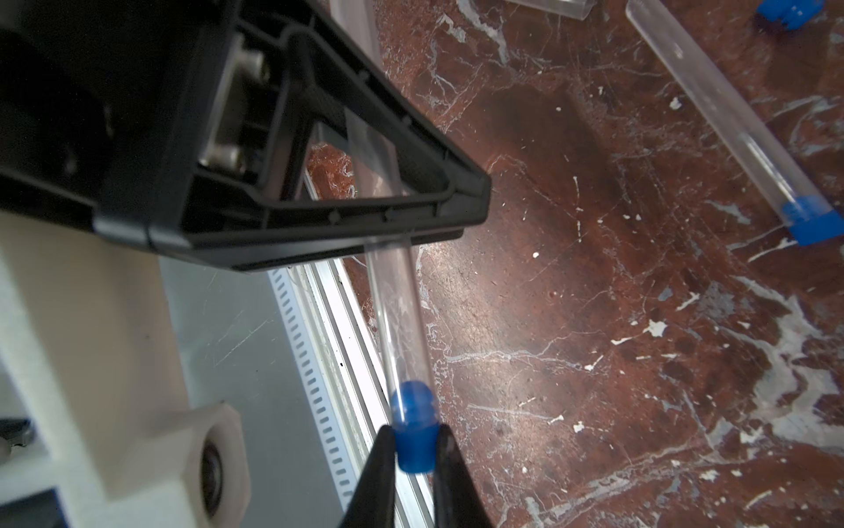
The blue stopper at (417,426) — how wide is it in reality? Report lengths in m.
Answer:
0.014 m
